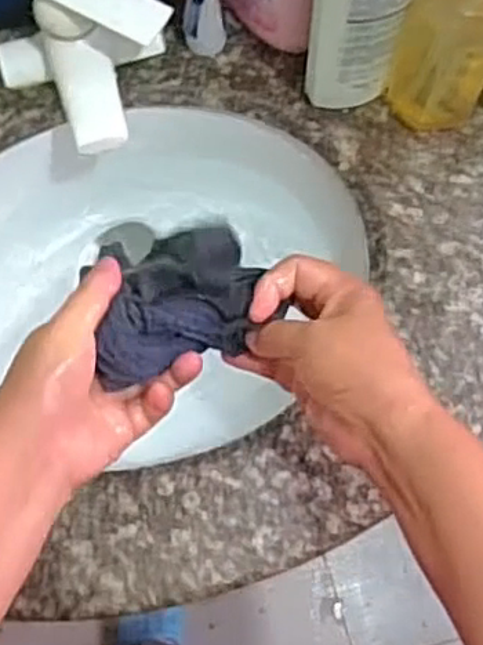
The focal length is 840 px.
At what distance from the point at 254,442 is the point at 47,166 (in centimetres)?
30.9

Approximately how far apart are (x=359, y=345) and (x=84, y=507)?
0.24 m

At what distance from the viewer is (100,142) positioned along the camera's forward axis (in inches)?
23.09

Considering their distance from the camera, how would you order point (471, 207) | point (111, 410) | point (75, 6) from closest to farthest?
point (111, 410)
point (75, 6)
point (471, 207)

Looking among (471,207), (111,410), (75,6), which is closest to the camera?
(111,410)

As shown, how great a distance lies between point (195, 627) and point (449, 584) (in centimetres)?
94.7

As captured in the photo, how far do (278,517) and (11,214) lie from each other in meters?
0.35

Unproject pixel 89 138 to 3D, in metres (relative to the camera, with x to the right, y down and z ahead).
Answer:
(-0.108, -0.130, 0.586)

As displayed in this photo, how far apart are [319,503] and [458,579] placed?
18.4 centimetres

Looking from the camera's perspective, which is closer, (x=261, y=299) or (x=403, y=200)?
(x=261, y=299)

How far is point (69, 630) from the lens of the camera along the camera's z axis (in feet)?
4.15

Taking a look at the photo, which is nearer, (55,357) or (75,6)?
(55,357)

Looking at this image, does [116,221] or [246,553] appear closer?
[246,553]

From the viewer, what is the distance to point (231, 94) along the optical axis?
65.3 cm

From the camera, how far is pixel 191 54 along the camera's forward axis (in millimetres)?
658

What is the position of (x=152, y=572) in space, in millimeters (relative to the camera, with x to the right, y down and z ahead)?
(-57, 157, 556)

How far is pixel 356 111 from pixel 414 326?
17.4 cm

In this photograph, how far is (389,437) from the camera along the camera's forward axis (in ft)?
1.37

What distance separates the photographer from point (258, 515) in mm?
567

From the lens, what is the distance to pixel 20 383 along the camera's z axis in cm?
43.2

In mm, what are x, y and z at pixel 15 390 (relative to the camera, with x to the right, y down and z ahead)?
(-114, 34, 428)

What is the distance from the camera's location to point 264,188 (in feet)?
2.42

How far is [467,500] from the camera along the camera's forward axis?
38.9 centimetres
